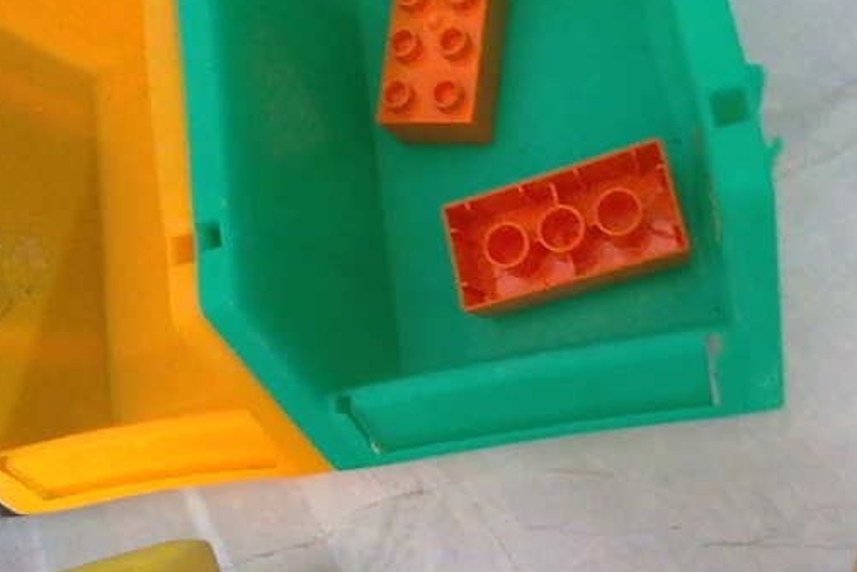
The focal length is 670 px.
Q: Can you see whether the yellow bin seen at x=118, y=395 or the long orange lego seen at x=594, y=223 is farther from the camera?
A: The yellow bin is farther.
